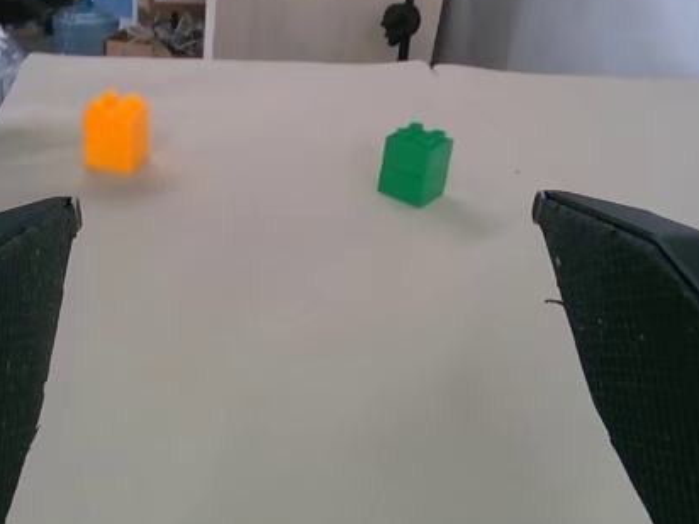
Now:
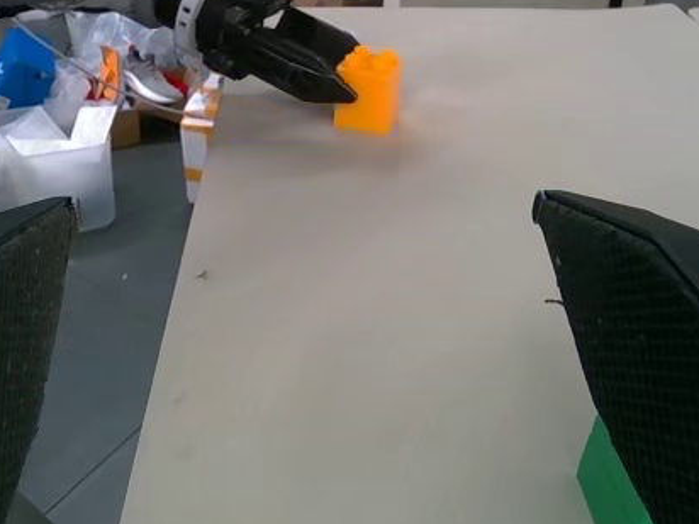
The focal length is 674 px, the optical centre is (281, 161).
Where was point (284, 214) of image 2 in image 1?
hidden
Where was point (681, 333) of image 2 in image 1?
on the gripper
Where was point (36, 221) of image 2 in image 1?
on the gripper
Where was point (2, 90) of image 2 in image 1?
out of view
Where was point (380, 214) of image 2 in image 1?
[114, 244]
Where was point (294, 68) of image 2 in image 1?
moved
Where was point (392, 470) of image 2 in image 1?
[63, 459]
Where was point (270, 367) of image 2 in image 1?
out of view
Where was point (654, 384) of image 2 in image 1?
on the gripper
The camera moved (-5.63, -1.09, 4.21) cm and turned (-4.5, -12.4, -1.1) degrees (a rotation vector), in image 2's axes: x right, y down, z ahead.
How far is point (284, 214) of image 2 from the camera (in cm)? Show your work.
In image 1: hidden, so can't triangulate
Estimated depth ≈ 31.3 cm
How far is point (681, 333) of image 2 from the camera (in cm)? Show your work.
In image 1: it moves with the camera, so can't triangulate
Estimated depth ≈ 6.9 cm
